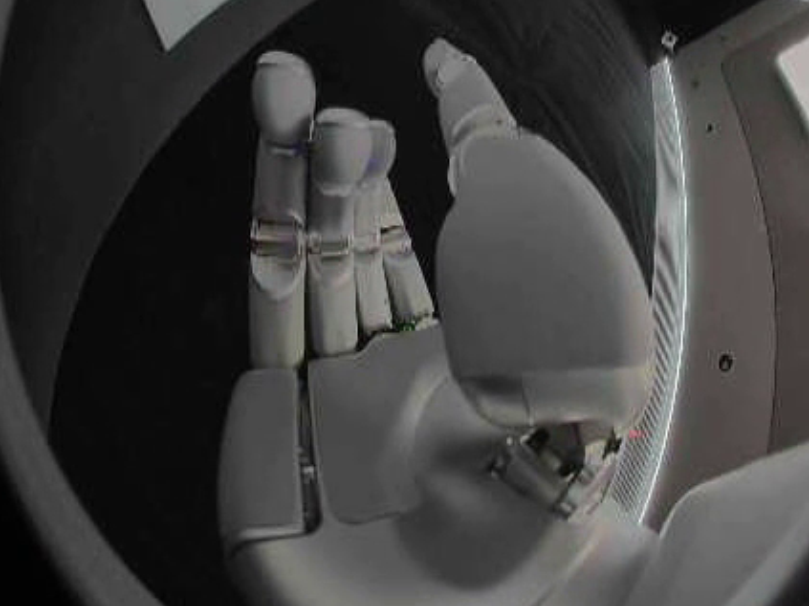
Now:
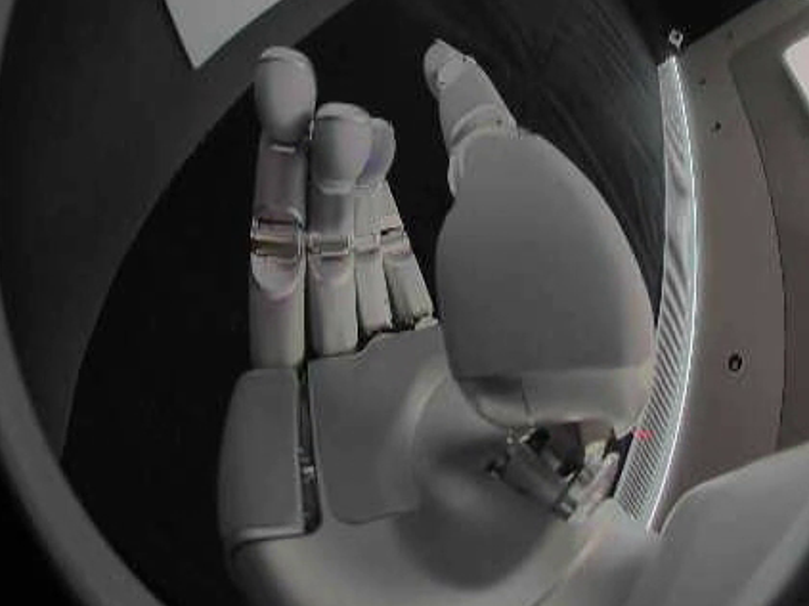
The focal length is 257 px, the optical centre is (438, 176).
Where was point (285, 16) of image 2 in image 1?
out of view
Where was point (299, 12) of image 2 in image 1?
out of view
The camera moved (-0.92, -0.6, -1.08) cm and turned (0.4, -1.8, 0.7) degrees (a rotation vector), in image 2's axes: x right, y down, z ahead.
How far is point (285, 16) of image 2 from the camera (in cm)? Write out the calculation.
Same point in image 1: out of view, so can't triangulate
Depth by eye: about 17.8 cm
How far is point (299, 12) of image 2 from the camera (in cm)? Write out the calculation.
Same point in image 1: out of view, so can't triangulate
Depth by eye: about 19.1 cm
